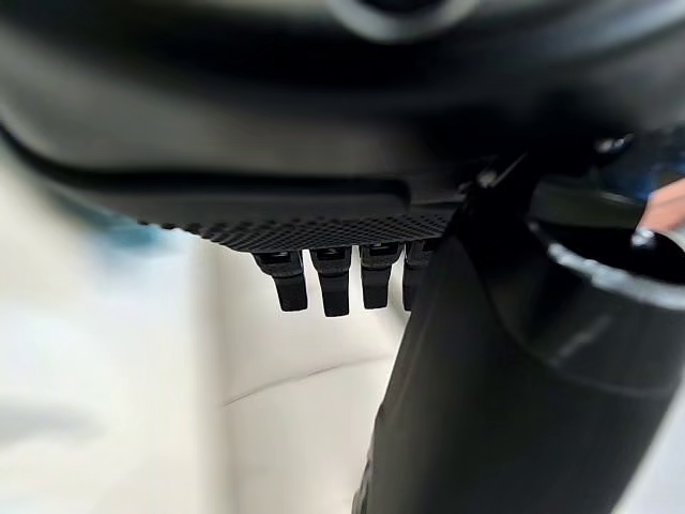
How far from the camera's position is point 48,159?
0.06 metres

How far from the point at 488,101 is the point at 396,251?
0.228 ft

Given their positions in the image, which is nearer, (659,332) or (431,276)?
(659,332)

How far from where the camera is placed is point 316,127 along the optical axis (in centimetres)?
5.5

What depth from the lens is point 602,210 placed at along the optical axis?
5.5cm

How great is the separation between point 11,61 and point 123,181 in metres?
0.02

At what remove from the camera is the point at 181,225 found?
7.3 centimetres

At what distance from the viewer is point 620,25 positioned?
0.04 m

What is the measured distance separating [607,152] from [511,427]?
2.05 inches

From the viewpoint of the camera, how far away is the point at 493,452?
0.06 metres

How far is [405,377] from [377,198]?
0.05 meters

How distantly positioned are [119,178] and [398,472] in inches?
3.70

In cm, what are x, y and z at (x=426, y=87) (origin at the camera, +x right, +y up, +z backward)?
(1.1, 2.8, -5.1)

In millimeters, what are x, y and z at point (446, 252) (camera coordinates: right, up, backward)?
(19, 4, -69)

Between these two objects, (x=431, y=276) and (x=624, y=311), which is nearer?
(x=624, y=311)

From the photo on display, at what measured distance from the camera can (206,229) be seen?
0.07 metres

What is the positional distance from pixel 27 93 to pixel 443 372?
0.09m

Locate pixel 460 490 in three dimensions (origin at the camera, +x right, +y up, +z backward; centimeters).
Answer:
(2.2, -4.8, -7.0)

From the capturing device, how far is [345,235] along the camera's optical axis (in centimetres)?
8.4

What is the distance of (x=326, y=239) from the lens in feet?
0.28
